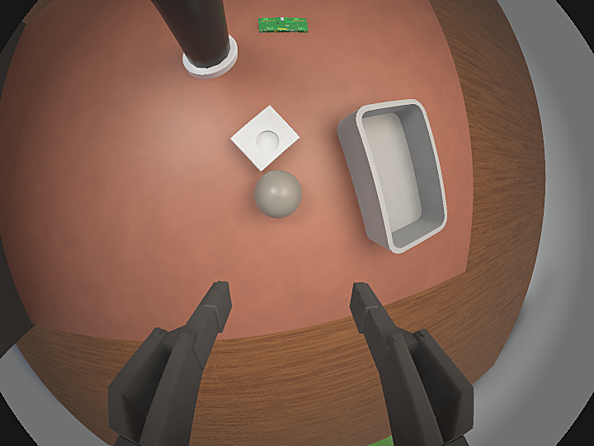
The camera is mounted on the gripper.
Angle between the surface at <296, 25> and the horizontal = 0 deg
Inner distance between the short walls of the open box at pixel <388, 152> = 20.9 centimeters
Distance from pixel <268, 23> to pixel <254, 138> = 23.0 centimeters
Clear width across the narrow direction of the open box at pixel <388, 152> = 12.2 centimeters
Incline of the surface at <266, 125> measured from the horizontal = 0 deg
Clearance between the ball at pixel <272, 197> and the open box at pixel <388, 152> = 9.2 centimeters
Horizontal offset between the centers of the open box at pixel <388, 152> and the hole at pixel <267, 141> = 21.2 centimeters
